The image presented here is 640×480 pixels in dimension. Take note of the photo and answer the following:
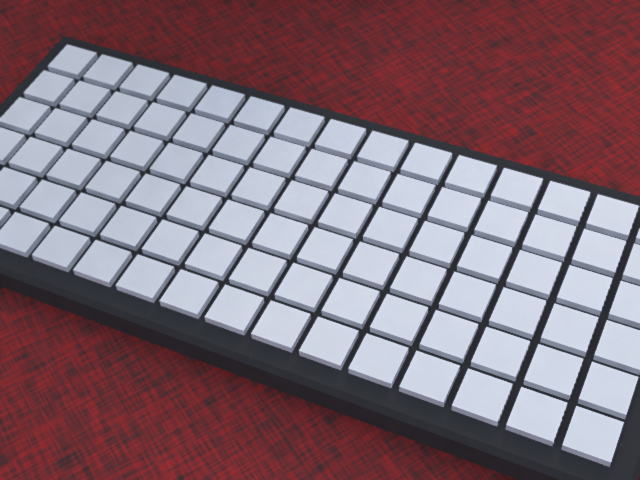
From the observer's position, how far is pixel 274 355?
0.382 metres

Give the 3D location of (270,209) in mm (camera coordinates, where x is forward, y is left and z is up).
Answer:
(426, 20, 12)

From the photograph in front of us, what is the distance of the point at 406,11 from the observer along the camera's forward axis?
52.3 centimetres

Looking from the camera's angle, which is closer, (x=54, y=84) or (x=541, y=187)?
(x=541, y=187)

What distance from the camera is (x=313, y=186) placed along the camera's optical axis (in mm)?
433

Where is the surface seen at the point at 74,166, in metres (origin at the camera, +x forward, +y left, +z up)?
(0.443, 0.101, 0.030)

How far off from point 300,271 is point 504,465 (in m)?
0.103

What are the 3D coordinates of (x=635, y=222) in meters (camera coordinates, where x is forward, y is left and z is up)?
(0.412, -0.121, 0.007)

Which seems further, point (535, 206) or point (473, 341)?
point (535, 206)

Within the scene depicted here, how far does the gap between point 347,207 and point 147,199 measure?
80 millimetres

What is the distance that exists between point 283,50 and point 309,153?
0.088m

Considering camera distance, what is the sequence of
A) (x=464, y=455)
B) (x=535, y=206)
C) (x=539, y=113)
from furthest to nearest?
(x=539, y=113)
(x=535, y=206)
(x=464, y=455)

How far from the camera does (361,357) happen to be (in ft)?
1.232

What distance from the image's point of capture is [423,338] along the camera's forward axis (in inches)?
14.93

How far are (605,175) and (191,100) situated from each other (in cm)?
17.8

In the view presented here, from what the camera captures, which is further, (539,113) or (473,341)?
(539,113)

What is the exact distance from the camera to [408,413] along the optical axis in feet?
1.193

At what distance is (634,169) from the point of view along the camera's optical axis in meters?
0.449

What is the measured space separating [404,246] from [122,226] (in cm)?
11.0

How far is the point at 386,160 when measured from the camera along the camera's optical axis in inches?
17.16

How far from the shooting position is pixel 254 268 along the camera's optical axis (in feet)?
1.324

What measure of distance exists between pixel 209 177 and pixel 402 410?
0.131m

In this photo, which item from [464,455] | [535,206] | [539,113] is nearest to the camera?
[464,455]
